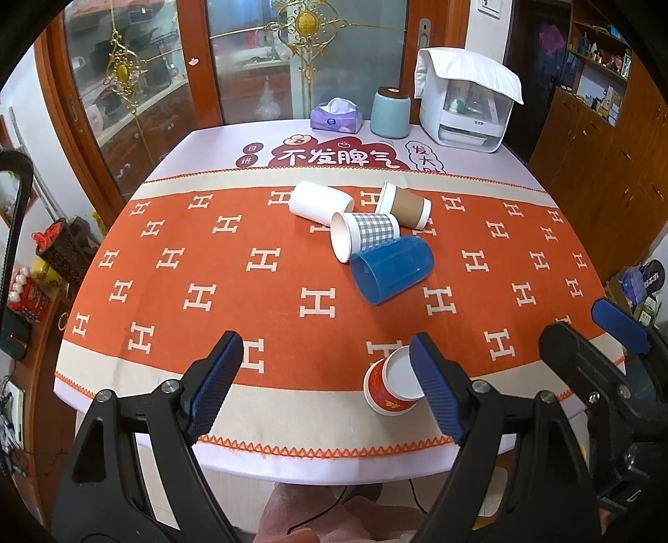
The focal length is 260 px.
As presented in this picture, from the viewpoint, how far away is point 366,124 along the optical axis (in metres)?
0.748

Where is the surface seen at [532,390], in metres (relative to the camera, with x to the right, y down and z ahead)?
(0.308, 0.190, 0.259)

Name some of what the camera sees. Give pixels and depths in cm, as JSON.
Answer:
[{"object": "red paper cup", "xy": [388, 391], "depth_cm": 21.9}, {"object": "teal canister", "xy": [390, 112], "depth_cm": 61.7}, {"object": "checked paper cup", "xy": [363, 233], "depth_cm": 35.6}, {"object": "white appliance", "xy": [467, 108], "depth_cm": 57.1}, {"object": "white cup", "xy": [319, 203], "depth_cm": 41.2}, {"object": "blue plastic cup", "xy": [390, 267], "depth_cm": 32.2}]

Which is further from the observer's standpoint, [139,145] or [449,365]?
[139,145]

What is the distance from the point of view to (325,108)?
2.237ft

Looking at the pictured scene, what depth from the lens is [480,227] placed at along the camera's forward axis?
45.8 cm

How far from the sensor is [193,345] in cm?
31.0

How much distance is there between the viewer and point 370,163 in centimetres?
58.7

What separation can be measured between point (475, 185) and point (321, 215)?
42.5cm

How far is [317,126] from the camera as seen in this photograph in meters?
0.698

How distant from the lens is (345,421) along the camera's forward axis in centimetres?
26.0

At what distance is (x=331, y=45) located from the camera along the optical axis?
59.7cm

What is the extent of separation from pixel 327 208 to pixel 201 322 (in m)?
0.263

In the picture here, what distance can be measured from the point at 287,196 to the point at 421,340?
17.34 inches

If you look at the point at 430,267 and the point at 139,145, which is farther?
the point at 139,145

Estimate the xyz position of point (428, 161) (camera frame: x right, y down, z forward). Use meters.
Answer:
(0.268, -0.276, 0.612)

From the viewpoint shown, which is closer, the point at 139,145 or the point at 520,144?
the point at 139,145

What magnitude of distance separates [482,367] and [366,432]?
0.184 meters
